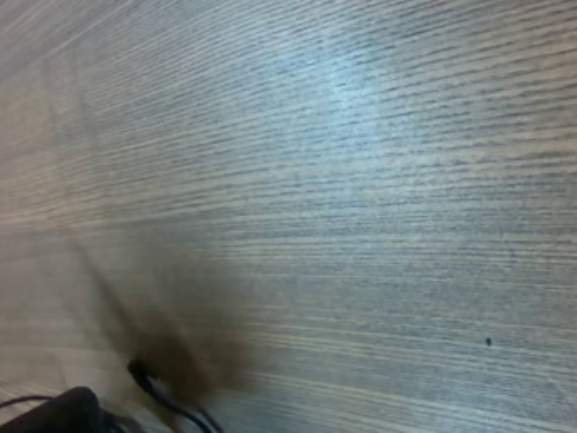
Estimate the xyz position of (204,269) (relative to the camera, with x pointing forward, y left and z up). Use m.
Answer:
(0.278, 0.040, -0.027)

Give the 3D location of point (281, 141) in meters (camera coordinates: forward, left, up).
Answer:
(0.229, 0.002, 0.031)

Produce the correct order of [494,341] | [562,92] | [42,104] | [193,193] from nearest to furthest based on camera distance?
[562,92] → [494,341] → [193,193] → [42,104]

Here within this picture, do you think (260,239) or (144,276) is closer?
(260,239)

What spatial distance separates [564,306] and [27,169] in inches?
13.72

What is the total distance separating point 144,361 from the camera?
0.332 m

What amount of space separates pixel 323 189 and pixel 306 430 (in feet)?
0.372

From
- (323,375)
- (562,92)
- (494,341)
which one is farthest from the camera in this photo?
(323,375)

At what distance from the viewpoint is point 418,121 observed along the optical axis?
18.4cm

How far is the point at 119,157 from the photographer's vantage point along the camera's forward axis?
31.2 cm

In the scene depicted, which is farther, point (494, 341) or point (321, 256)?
point (321, 256)

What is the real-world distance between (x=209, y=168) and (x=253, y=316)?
73 millimetres

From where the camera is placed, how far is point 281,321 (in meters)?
0.248

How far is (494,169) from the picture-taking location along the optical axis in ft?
0.553

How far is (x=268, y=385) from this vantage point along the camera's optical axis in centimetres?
26.2

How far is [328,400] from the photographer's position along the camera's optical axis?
237 mm

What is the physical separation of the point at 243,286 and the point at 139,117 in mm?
105

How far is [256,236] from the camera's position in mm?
249

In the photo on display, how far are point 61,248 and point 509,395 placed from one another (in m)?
0.299

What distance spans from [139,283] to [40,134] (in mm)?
123

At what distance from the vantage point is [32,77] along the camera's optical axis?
0.361 meters

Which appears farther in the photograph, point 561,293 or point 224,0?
point 224,0

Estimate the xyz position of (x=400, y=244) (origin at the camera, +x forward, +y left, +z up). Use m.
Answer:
(0.198, -0.042, -0.011)
